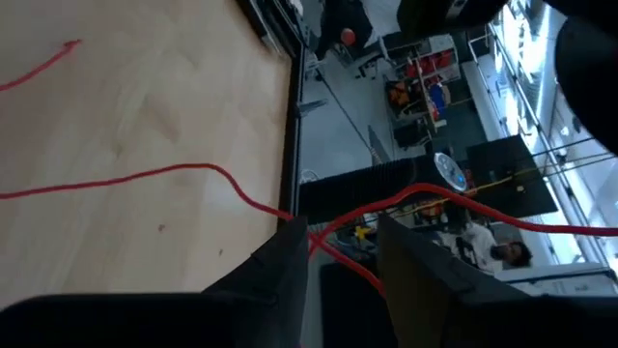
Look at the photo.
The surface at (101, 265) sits two hundred thirteen millimetres from the camera.
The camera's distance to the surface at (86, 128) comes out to two hundred twenty-six millimetres.
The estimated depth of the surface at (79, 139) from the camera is two hundred nineteen millimetres.
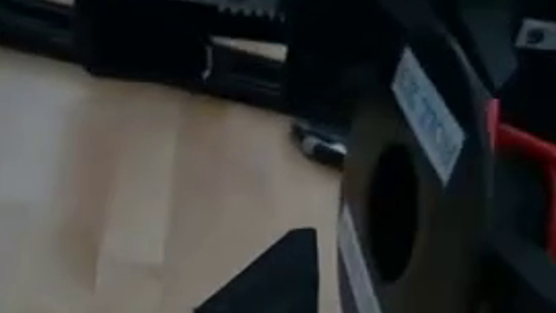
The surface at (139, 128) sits five hundred ninety-four millimetres from the camera.
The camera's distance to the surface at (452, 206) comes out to one hundred two millimetres.
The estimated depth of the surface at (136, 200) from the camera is five hundred twenty-six millimetres.
